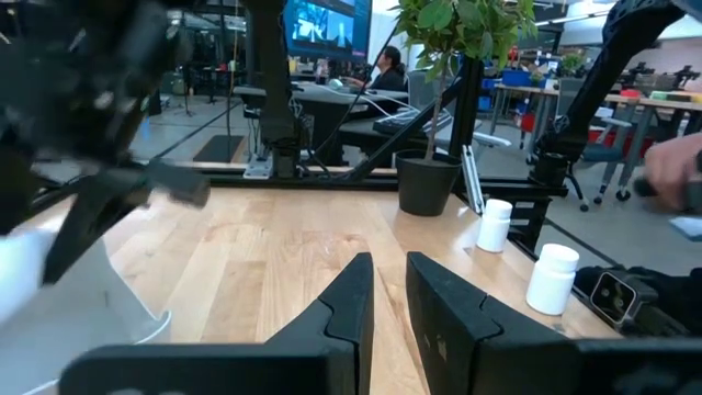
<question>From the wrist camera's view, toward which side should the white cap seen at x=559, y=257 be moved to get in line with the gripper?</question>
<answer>Left</answer>
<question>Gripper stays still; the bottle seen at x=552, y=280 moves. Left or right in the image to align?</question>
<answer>Left</answer>
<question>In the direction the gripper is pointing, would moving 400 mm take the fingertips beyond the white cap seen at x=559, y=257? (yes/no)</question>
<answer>Yes</answer>
